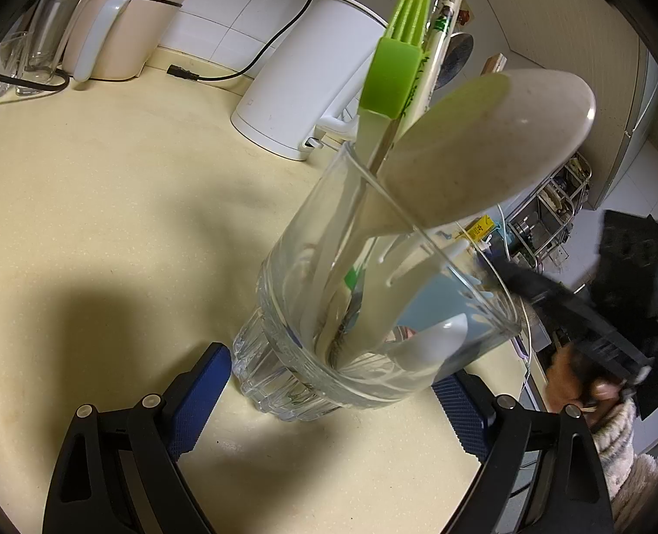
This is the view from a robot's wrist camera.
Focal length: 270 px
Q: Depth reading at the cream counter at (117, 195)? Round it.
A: Approximately 13 cm
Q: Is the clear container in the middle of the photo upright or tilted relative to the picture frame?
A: It is tilted in the picture, leaning over to the right.
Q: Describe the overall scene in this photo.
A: A gripper is positioned around a clear glass holding several kitchen utensils in a kitchen. Appliances and a black cord sit near a white tiled wall, and part of a person's hand and another dark device are visible on the right.
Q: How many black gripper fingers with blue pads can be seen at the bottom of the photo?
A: There are two gripper fingers with blue pads.
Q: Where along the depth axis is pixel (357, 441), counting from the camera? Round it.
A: Approximately 13 cm
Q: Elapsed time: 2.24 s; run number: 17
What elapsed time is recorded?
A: 2.24 s
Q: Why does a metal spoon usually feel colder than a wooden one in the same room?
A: Metal conducts heat away from your hand faster than wood does.
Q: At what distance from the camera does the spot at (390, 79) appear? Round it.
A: Approximately 6 cm
